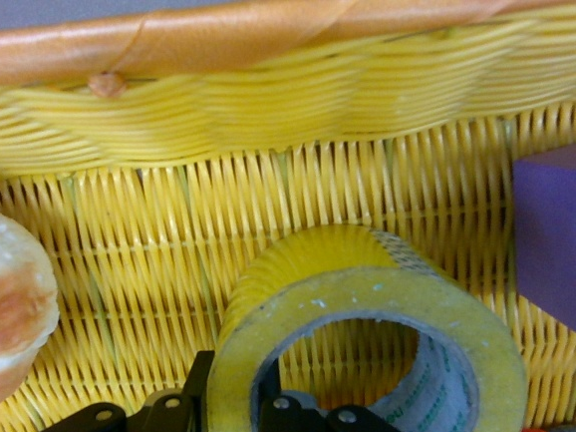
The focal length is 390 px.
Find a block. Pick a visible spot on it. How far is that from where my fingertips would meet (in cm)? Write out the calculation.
Where the fingertips would meet: at (236, 389), depth ≈ 16.4 cm
Block: at (546, 175), depth ≈ 13.6 cm
Ahead = object depth − fingertip depth = 13.6 − 16.4 = -2.8 cm
Right of the fingertips ≈ 11.2 cm
Down from the fingertips ≈ -8.7 cm
Straight-line distance = √(ahead² + right² + down²) = √((-2.8)² + 11.2² + (-8.7)²) = 14.5 cm
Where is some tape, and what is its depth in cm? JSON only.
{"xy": [459, 401], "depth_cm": 13.2}
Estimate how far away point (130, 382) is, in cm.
18.6
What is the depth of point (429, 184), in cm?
15.7
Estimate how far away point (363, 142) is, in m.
0.15
